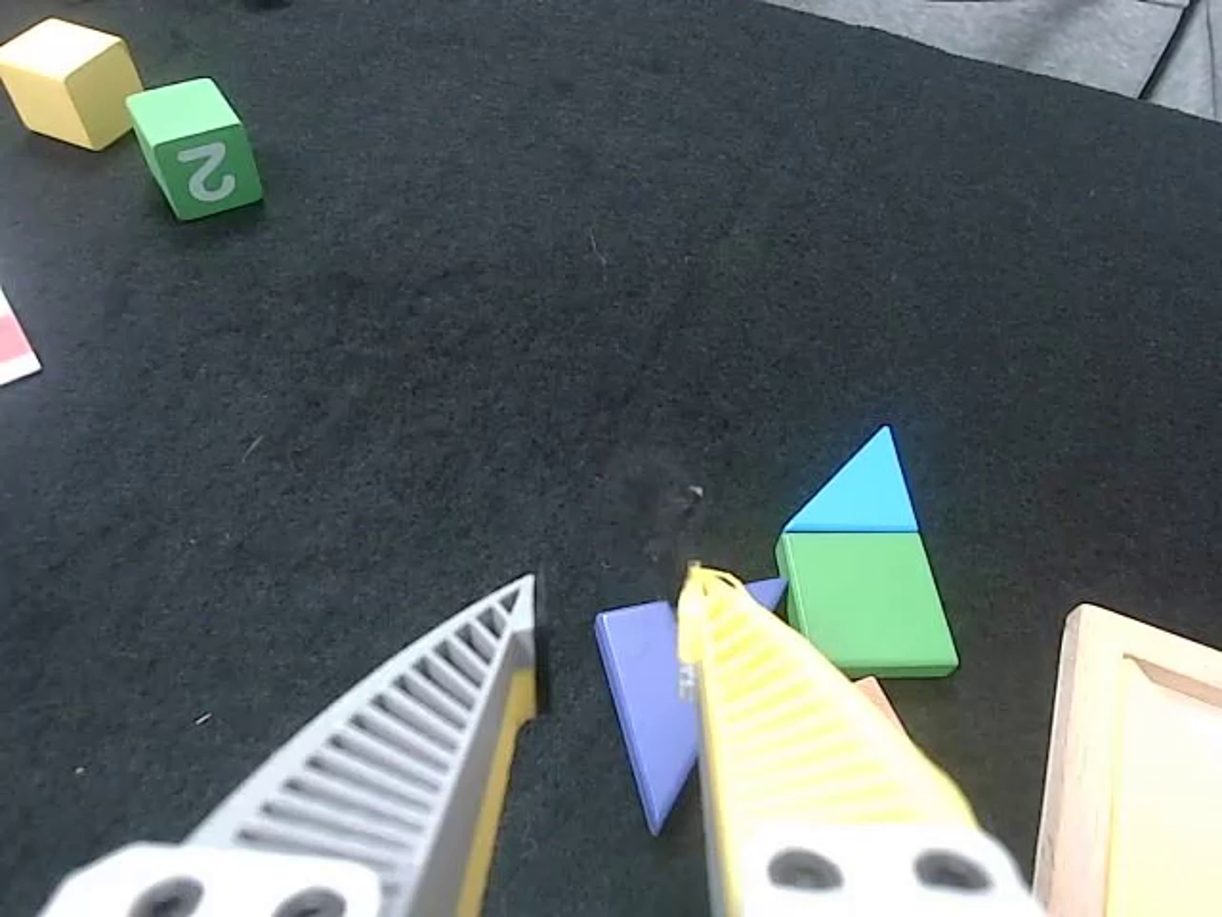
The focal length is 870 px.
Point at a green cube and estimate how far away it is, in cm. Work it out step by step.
Pixel: (197, 170)
Edge pixels: (174, 84), (217, 213)
Span in pixels = sqrt((217 - 174)^2 + (213 - 84)^2) = 136 px
Real span: about 4.0 cm
Distance from the camera = focal length * real span / span in pixels = 870 * 4.0 / 136 = 25.6 cm
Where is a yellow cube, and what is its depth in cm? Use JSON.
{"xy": [71, 81], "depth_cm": 26.6}
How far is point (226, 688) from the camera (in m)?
0.19
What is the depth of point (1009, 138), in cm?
32.3
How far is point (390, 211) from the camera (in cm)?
27.9
